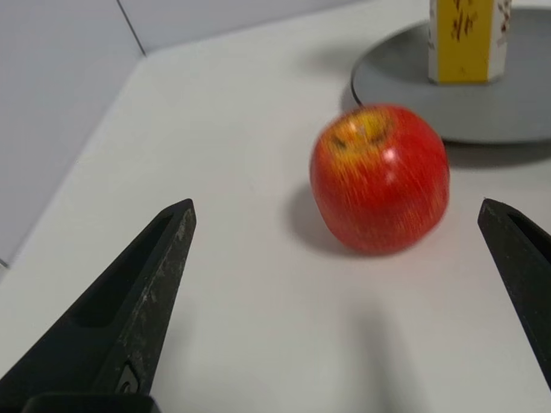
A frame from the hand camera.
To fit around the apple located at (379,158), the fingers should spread 7.2 cm.
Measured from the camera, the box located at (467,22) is 29.0 cm away.
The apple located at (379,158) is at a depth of 18.8 cm.
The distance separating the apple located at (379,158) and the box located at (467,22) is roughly 17.8 cm.
